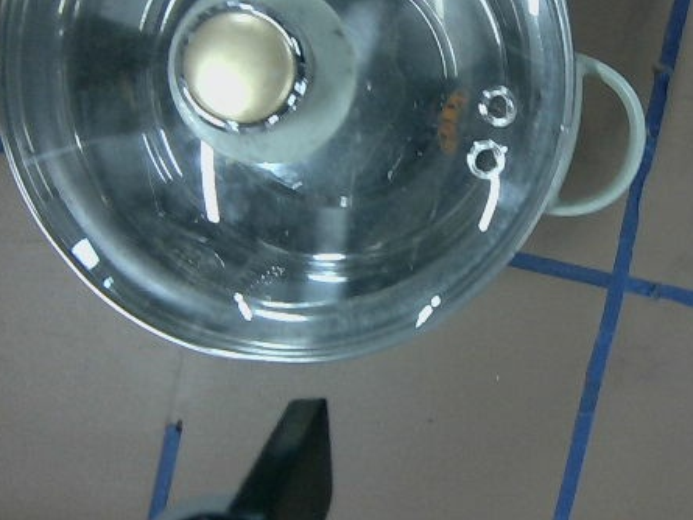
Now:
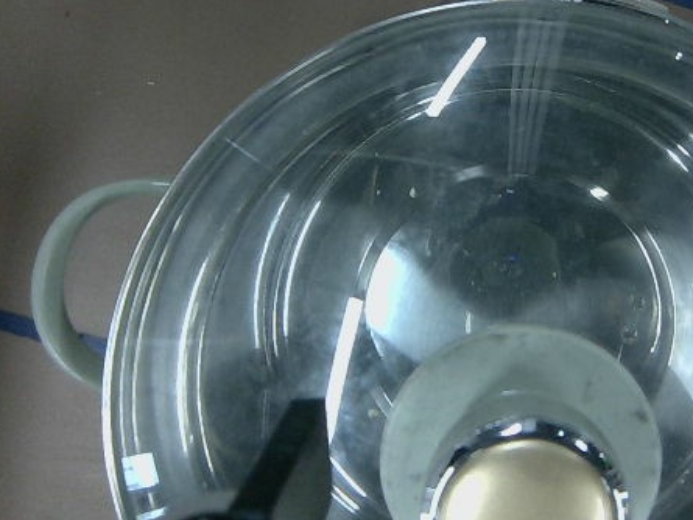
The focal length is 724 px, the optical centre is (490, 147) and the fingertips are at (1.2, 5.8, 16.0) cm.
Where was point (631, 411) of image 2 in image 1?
[332, 30]
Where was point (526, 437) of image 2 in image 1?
[245, 12]
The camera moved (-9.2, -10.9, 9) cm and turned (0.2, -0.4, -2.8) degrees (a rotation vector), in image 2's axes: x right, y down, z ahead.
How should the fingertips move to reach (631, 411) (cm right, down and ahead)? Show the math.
In image 1: (332, 30)
Lens distortion: small
Corrected for the turn = (332, 30) rotated by (-0.2, 0.4, 2.8) degrees = (343, 25)
Disparity in y = 25 − 411 = -386 px
Pixels from centre = 25 − 147 = -122 px
Depth = (focal length × move down − pixels from centre × move ahead) ÷ disparity = (724 × (-10.9) − (-122) × 9) ÷ (-386) = (-7891.6 − (-1098)) ÷ (-386) = -6793.6 ÷ (-386) = 17.6 cm
Right of the camera = (x − centre x) × depth ÷ focal length = (631 − 490) × 17.6 ÷ 724 = 3.4 cm
Down from the camera = (y − centre y) × depth ÷ focal length = (411 − 147) × 17.6 ÷ 724 = 6.4 cm
Offset = (right, down, depth) − fingertips = (3.4, 6.4, 17.6) − (1.2, 5.8, 16.0) = (2.2, 0.6, 1.6) cm
If I closed now, would that point be between the fingertips? no
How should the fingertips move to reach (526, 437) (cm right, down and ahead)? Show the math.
In image 1: (245, 12)
Lens distortion: small
Corrected for the turn = (245, 12) rotated by (-0.2, 0.4, 2.8) degrees = (258, 3)
Disparity in y = 3 − 437 = -434 px
Pixels from centre = 3 − 147 = -144 px
Depth = (focal length × move down − pixels from centre × move ahead) ÷ disparity = (724 × (-10.9) − (-144) × 9) ÷ (-434) = (-7891.6 − (-1296)) ÷ (-434) = -6595.6 ÷ (-434) = 15.2 cm
Right of the camera = (x − centre x) × depth ÷ focal length = (526 − 490) × 15.2 ÷ 724 = 0.8 cm
Down from the camera = (y − centre y) × depth ÷ focal length = (437 − 147) × 15.2 ÷ 724 = 6.1 cm
Offset = (right, down, depth) − fingertips = (0.8, 6.1, 15.2) − (1.2, 5.8, 16.0) = (-0.4, 0.3, -0.8) cm
If I closed now, would that point be between the fingertips? yes
